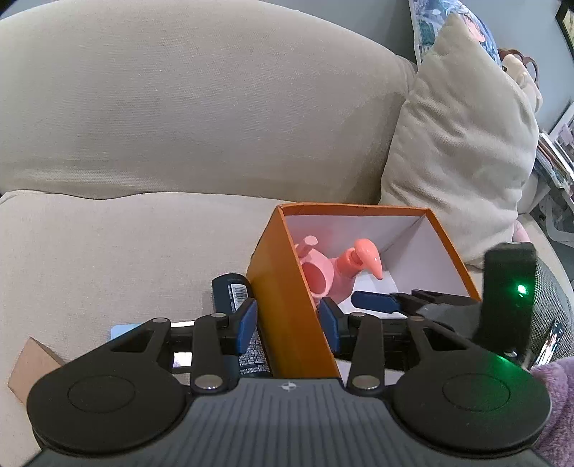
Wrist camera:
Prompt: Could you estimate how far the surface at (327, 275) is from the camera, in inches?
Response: Depth: 9.2 in.

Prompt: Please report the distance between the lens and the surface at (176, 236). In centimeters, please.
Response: That's 29.9 cm.

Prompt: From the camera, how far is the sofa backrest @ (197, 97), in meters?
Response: Estimated at 0.294 m.

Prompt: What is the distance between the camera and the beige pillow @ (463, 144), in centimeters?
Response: Estimated at 32.8 cm.

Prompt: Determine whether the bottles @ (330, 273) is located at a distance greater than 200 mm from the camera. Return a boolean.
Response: true

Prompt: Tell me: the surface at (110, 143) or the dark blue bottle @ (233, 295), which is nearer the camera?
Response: It's the dark blue bottle @ (233, 295).

